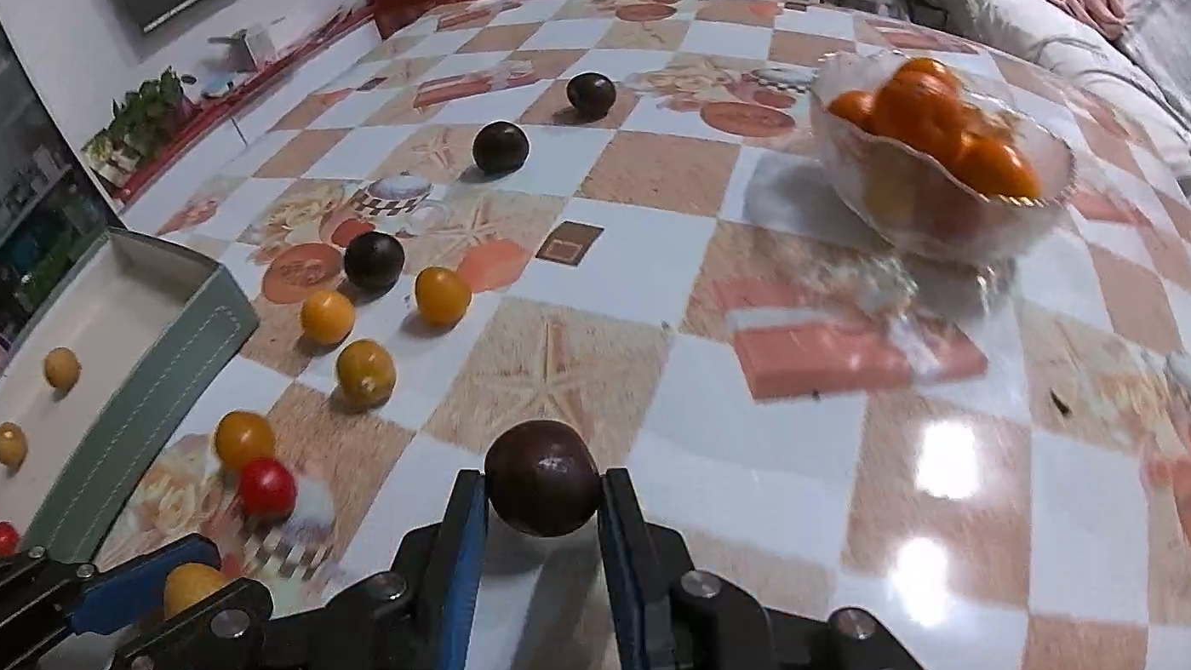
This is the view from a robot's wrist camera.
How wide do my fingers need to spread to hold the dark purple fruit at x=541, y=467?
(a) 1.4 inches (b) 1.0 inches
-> (b) 1.0 inches
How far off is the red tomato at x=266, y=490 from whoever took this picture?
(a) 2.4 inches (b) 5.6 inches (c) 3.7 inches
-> (b) 5.6 inches
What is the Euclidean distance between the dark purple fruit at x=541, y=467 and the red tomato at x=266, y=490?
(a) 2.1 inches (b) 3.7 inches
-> (b) 3.7 inches
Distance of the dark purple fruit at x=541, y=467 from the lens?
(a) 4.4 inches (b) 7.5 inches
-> (a) 4.4 inches
